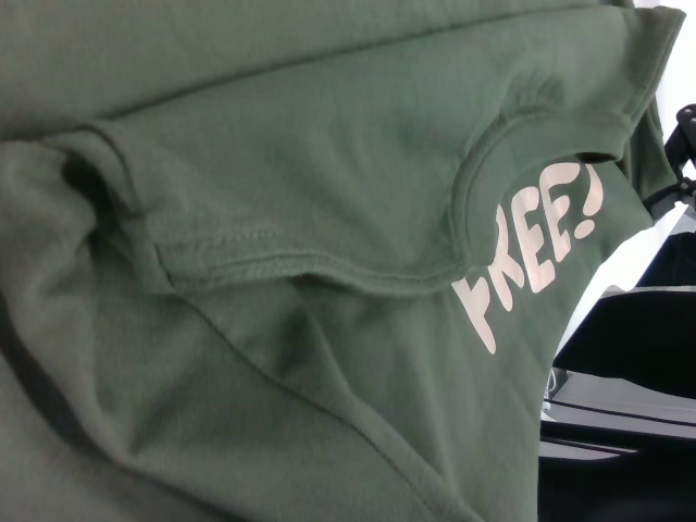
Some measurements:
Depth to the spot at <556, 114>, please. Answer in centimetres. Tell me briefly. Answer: The camera depth at the spot at <556, 114> is 39.4 cm.
